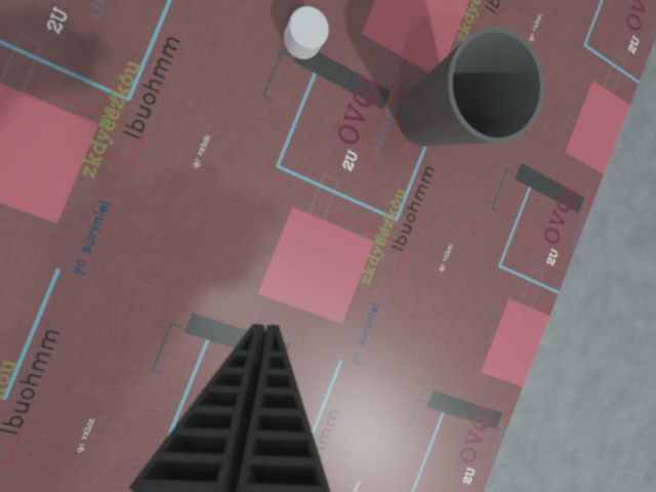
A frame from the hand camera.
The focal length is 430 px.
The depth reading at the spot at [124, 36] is 29cm.
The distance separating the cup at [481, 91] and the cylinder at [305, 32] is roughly 14cm.
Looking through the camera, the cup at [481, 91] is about 32cm away.
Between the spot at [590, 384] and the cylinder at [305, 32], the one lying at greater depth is the spot at [590, 384].
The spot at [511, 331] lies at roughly 40cm from the camera.
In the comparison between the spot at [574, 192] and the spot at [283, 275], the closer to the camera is the spot at [283, 275].
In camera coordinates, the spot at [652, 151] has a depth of 129cm.
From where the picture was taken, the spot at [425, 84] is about 29cm away.
